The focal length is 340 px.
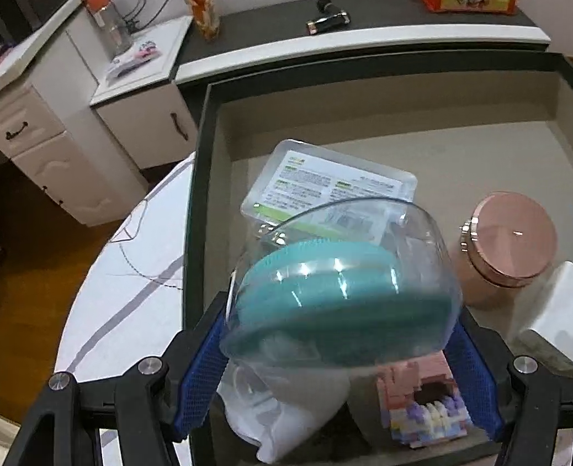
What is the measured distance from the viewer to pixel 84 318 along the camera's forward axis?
0.22 meters

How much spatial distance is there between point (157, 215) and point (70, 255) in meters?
1.22

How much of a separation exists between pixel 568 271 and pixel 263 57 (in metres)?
0.87

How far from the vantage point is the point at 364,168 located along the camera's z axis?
0.18m

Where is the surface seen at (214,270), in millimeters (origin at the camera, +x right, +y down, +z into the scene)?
(-40, 21, 183)

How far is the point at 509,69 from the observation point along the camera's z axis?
194 mm

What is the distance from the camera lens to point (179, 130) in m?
1.02

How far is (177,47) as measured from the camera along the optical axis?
0.89 m

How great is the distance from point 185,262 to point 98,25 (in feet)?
3.79

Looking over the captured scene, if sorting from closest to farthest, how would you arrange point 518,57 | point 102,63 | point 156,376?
point 156,376 < point 518,57 < point 102,63

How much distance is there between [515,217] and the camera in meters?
0.13

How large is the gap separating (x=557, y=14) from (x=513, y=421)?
1708 mm

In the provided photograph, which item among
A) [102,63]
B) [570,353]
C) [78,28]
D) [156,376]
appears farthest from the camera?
[102,63]

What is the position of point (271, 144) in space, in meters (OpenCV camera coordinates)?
(-0.012, -0.065, 0.246)

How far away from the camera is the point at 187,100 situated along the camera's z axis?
0.92 metres

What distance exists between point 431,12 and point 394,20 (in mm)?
141

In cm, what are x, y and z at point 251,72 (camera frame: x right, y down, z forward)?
(-10.6, -43.2, 85.3)

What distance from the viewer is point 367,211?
0.09m

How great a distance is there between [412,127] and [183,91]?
84.0 cm

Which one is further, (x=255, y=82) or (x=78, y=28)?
(x=78, y=28)

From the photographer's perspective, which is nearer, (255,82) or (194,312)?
(194,312)

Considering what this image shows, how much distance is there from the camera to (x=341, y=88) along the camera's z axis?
0.22 metres

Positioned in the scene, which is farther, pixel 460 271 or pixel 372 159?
pixel 372 159
